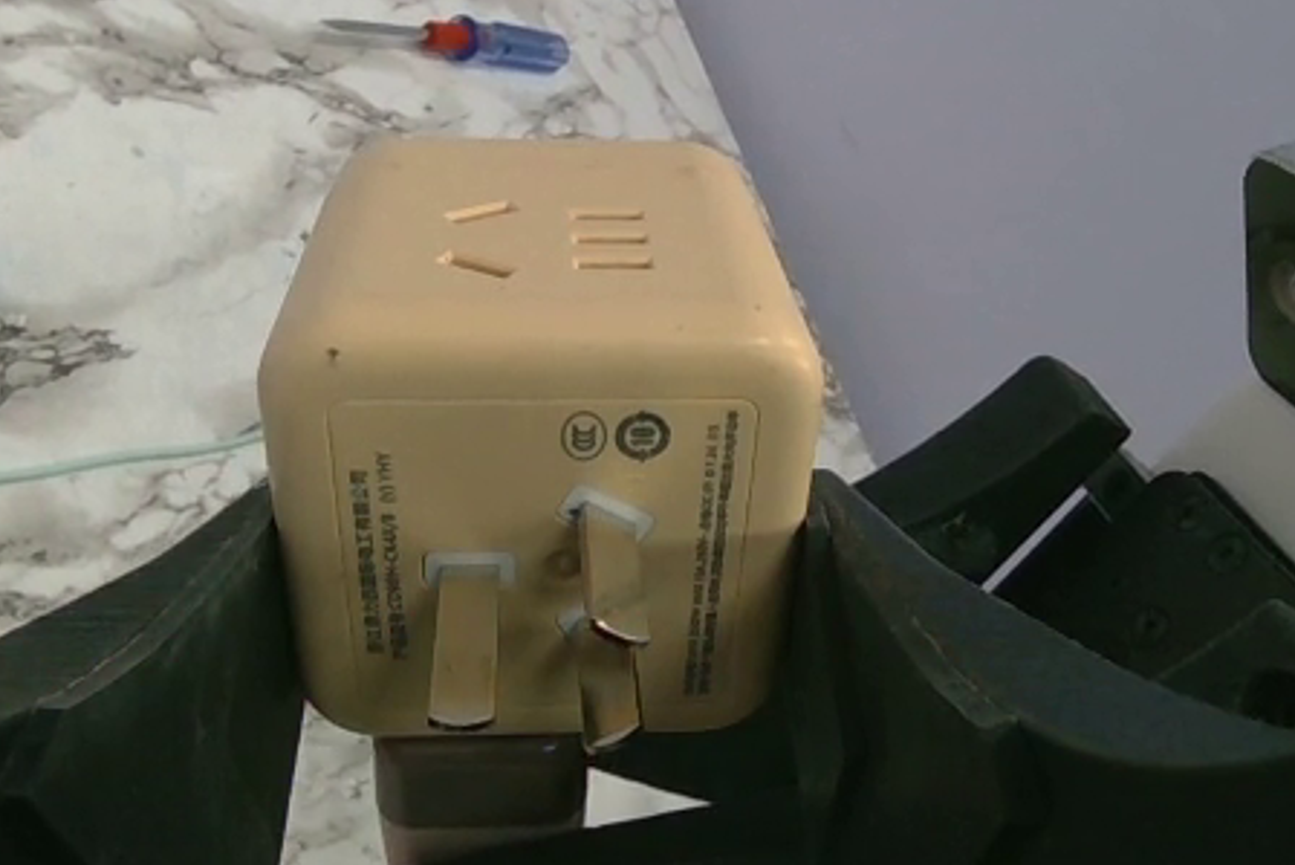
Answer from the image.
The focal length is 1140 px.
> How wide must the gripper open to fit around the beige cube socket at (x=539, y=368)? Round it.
5 cm
